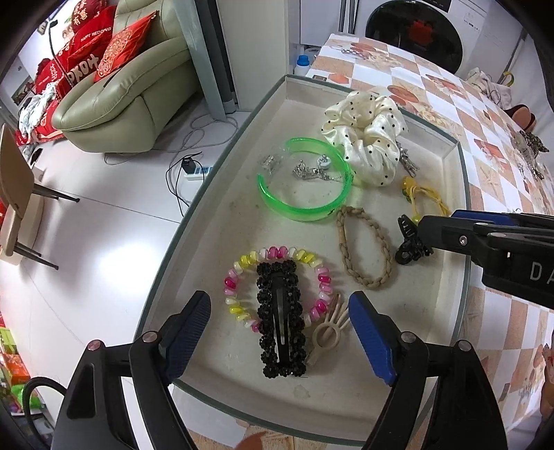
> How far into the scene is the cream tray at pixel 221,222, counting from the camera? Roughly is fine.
around 167 mm
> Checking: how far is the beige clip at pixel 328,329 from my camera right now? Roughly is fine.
around 135 mm
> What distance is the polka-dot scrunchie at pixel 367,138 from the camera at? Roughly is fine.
around 162 mm
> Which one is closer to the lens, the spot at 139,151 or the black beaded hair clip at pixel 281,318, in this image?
the black beaded hair clip at pixel 281,318
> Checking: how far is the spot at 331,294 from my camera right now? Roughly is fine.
around 144 mm
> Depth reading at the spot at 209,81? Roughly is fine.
around 709 mm
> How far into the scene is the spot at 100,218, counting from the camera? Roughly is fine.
around 819 mm
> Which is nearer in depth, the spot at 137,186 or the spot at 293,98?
the spot at 293,98
